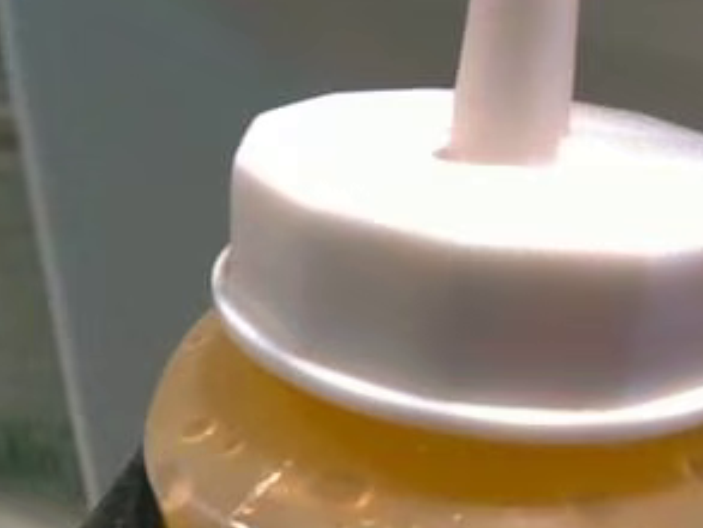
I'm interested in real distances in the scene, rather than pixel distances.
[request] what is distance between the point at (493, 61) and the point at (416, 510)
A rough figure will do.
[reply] 0.03 metres
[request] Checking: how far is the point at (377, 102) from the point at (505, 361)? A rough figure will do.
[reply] 0.03 metres
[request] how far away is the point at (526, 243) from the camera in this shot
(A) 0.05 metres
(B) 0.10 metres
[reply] (A)
